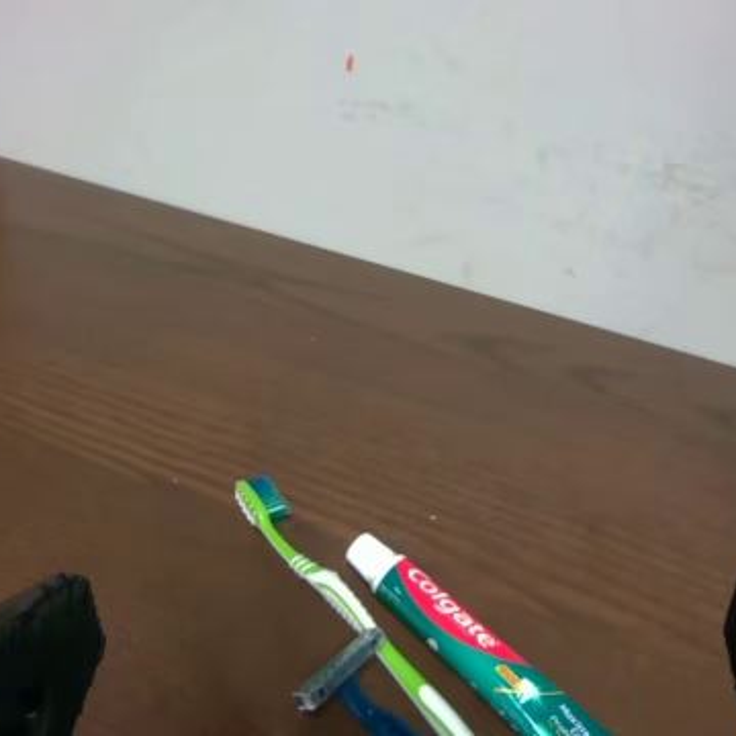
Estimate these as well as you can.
TCP correction for the toothpaste tube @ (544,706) ... Right: 5.8 cm / down: 16.1 cm.
the green toothbrush L/R of the jaws ... Left.
